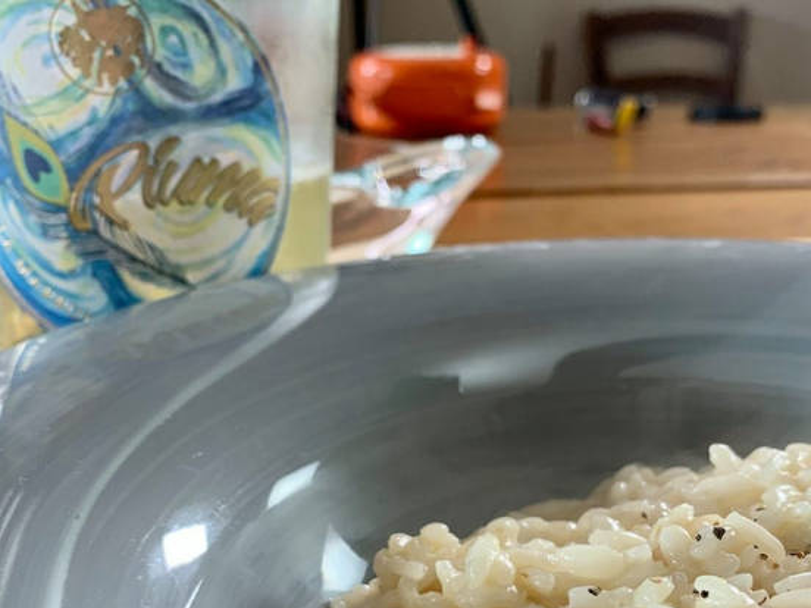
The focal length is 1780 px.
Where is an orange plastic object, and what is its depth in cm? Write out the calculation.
Location: (426, 90)
Opposite edges: (348, 93), (504, 87)
Apparent size = sqrt((504 - 348)^2 + (93 - 87)^2) = 156 px
Real size ≈ 18.0 cm
Distance = focal length * real size / apparent size = 1780 * 18.0 / 156 = 205.4 cm
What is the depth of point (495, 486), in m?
1.08
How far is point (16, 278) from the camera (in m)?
1.07
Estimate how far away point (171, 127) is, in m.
1.04
